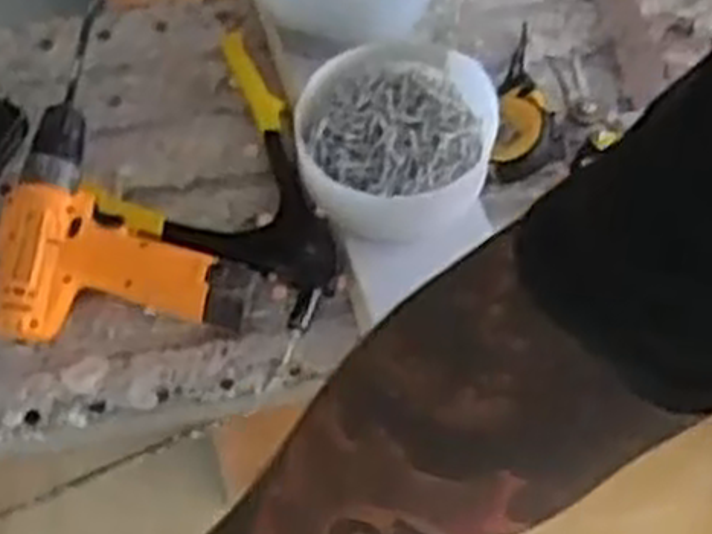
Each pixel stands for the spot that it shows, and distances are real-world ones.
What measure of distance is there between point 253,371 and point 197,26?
0.34 meters

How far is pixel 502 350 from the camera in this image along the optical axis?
0.39 meters

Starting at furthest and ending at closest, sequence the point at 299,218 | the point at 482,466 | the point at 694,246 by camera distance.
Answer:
1. the point at 299,218
2. the point at 482,466
3. the point at 694,246

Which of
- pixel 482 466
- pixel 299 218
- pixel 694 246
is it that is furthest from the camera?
pixel 299 218

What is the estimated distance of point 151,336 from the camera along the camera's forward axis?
0.96 m

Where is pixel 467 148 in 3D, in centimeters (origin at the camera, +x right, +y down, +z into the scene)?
(8.9, -9.2, 98.3)

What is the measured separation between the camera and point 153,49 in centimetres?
110.8

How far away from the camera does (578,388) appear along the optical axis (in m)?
0.39

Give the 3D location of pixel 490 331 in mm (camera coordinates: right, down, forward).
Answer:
(43, 21, 391)

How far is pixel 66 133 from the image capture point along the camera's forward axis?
3.254 feet

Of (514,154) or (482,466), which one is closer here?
(482,466)

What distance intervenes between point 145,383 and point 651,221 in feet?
2.25

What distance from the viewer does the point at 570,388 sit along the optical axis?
39.0 centimetres

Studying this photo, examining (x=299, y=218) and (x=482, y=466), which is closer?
(x=482, y=466)

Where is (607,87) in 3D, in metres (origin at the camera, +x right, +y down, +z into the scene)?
(0.218, -0.153, 1.078)

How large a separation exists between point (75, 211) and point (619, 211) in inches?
27.51

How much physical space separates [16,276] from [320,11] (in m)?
0.33

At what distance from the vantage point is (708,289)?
323 mm

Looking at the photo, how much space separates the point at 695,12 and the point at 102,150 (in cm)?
54.4

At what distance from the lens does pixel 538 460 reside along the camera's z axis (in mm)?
405

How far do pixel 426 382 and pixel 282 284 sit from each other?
61.5 centimetres

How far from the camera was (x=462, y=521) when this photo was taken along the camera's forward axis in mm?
425
